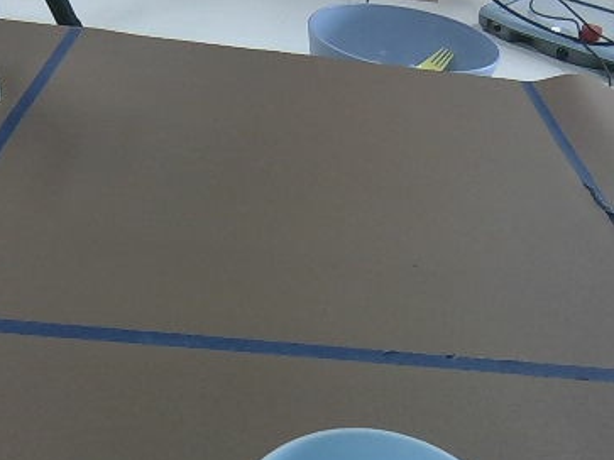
[request] Depth check: which is nearer the camera, point (523, 440) or point (334, 125)?
[reply] That would be point (523, 440).
[request] Depth check: which is nearer the camera, point (9, 127) or point (564, 447)?
[reply] That would be point (564, 447).
[request] Depth check: which is nearer the camera, point (317, 288) or point (398, 175)?
[reply] That would be point (317, 288).
[request] Distance of point (317, 288) relative to point (523, 440) in inches? Round it.
[reply] It comes to 5 in.
[request] I'd like the distance from the camera to point (163, 286). In inches, please. Round it.
[reply] Roughly 16 in.
[request] distance point (163, 286) and point (564, 447)
In inches, please. Round it.
[reply] About 8 in apart.
